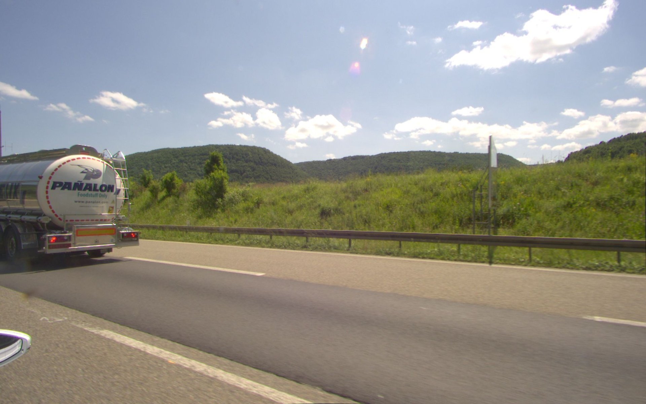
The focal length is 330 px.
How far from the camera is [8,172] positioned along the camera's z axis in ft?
34.8

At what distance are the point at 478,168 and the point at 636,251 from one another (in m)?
11.2

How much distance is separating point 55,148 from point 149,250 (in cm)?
452

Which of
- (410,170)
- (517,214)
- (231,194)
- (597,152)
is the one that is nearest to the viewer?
(517,214)

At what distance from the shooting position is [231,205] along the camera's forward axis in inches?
896

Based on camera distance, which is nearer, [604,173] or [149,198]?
[604,173]

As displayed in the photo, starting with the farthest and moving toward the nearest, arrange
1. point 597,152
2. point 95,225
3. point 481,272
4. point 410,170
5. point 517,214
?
1. point 410,170
2. point 597,152
3. point 517,214
4. point 95,225
5. point 481,272

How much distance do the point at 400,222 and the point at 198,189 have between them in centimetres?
1801

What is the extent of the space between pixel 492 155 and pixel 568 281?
5058 mm

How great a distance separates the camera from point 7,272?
8.12 m

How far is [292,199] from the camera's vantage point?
21009mm

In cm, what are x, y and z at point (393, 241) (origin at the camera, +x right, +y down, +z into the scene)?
(260, 118, 1216)

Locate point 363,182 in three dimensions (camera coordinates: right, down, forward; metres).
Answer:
(2.45, -1.49, 20.16)

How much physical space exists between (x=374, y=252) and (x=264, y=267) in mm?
4510

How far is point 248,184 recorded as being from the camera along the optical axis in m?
23.6

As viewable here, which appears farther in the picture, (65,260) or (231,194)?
(231,194)

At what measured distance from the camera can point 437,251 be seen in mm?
10939

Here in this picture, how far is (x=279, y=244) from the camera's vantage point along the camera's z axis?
1408cm

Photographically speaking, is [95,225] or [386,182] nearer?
[95,225]

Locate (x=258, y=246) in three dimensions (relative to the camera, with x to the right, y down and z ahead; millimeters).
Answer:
(-2842, 1612, 14434)

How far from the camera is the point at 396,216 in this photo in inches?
628

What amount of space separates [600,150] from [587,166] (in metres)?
1.24

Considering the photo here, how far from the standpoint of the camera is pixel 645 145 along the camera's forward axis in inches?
591
